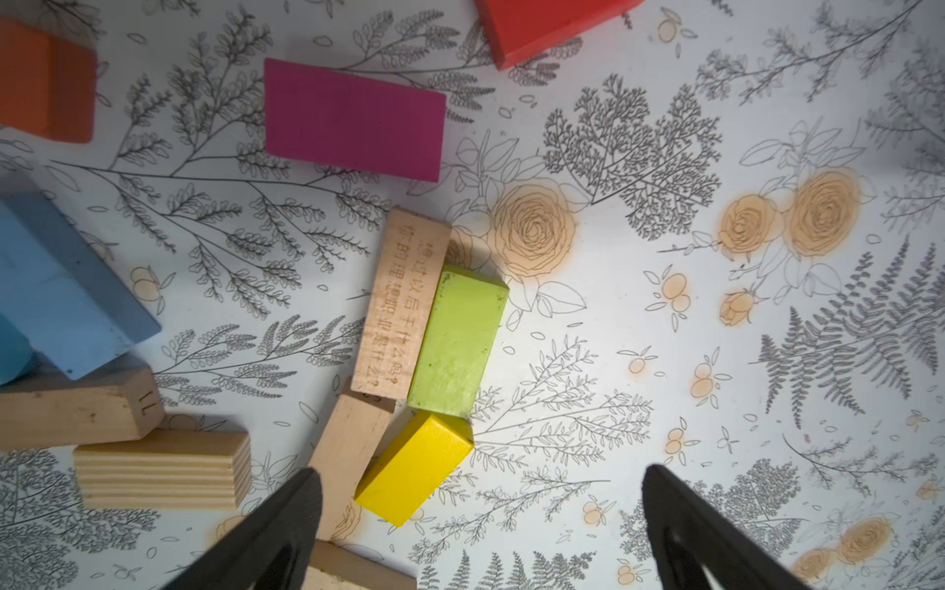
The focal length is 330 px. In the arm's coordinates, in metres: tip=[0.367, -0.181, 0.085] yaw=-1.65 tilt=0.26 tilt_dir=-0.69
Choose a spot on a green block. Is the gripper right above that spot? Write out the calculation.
Green block: pixel (458, 339)
Where the gripper would land: (459, 381)
Error right in the image ≈ 0.000 m
Error up in the image ≈ 0.019 m
Image right, in the arm's axes = (cos(yaw), sin(yaw)) = (cos(-1.65), sin(-1.65)) = (-0.079, -0.997)
Image up, in the arm's axes = (-sin(yaw), cos(yaw)) = (0.997, -0.079)
Move = error right × image right + error up × image up = 0.000 × (-0.079, -0.997) + 0.019 × (0.997, -0.079) = (0.019, -0.002) m
Goal = tip + move = (0.367, -0.181) + (0.019, -0.002) = (0.386, -0.183) m
Distance to move = √(0.019² + (-0.002)²) = 0.019 m
Lined up (within 0.02 m)? 0.019 < 0.02, so yes
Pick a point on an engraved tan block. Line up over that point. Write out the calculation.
Engraved tan block: pixel (395, 307)
Where the gripper would land: (459, 381)
Error right in the image ≈ -0.026 m
Error up in the image ≈ 0.033 m
Image right, in the arm's axes = (cos(yaw), sin(yaw)) = (cos(-1.65), sin(-1.65)) = (-0.079, -0.997)
Image up, in the arm's axes = (-sin(yaw), cos(yaw)) = (0.997, -0.079)
Move = error right × image right + error up × image up = -0.026 × (-0.079, -0.997) + 0.033 × (0.997, -0.079) = (0.035, 0.023) m
Goal = tip + move = (0.367, -0.181) + (0.035, 0.023) = (0.402, -0.158) m
Distance to move = √(0.035² + 0.023²) = 0.042 m
Lined up before moving (within 0.02 m)? 0.042 ≥ 0.02, so no
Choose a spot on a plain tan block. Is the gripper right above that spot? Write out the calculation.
Plain tan block: pixel (351, 449)
Where the gripper would land: (459, 381)
Error right in the image ≈ -0.050 m
Error up in the image ≈ -0.030 m
Image right, in the arm's axes = (cos(yaw), sin(yaw)) = (cos(-1.65), sin(-1.65)) = (-0.079, -0.997)
Image up, in the arm's axes = (-sin(yaw), cos(yaw)) = (0.997, -0.079)
Move = error right × image right + error up × image up = -0.050 × (-0.079, -0.997) + (-0.030) × (0.997, -0.079) = (-0.026, 0.052) m
Goal = tip + move = (0.367, -0.181) + (-0.026, 0.052) = (0.341, -0.129) m
Distance to move = √((-0.026)² + 0.052²) = 0.058 m
Lined up (within 0.02 m)? 0.058 ≥ 0.02, so no
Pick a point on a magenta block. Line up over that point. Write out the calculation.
Magenta block: pixel (353, 118)
Where the gripper would land: (459, 381)
Error right in the image ≈ -0.035 m
Error up in the image ≈ 0.099 m
Image right, in the arm's axes = (cos(yaw), sin(yaw)) = (cos(-1.65), sin(-1.65)) = (-0.079, -0.997)
Image up, in the arm's axes = (-sin(yaw), cos(yaw)) = (0.997, -0.079)
Move = error right × image right + error up × image up = -0.035 × (-0.079, -0.997) + 0.099 × (0.997, -0.079) = (0.101, 0.027) m
Goal = tip + move = (0.367, -0.181) + (0.101, 0.027) = (0.468, -0.154) m
Distance to move = √(0.101² + 0.027²) = 0.105 m
Lined up before moving (within 0.02 m)? 0.105 ≥ 0.02, so no
